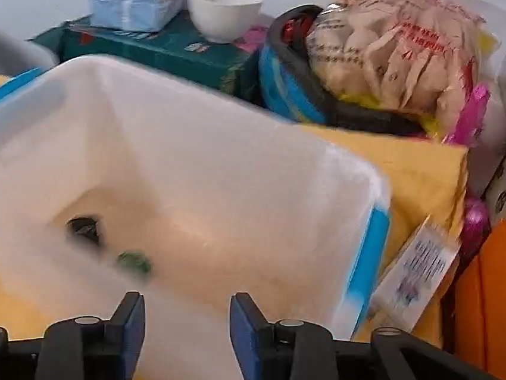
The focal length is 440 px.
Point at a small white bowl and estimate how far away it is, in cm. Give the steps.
Pixel: (223, 11)
Edges: (188, 12), (260, 19)
Apparent size = sqrt((260 - 188)^2 + (19 - 12)^2) = 72 px
Real size: about 9.6 cm
Depth = focal length * real size / apparent size = 440 * 9.6 / 72 = 58.7 cm
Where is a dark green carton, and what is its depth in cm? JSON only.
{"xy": [158, 52], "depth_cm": 54.8}
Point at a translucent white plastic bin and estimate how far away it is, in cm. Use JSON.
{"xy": [169, 180], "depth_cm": 39.7}
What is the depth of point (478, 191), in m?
0.563
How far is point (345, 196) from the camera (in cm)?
30.6
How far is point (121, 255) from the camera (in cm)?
38.6
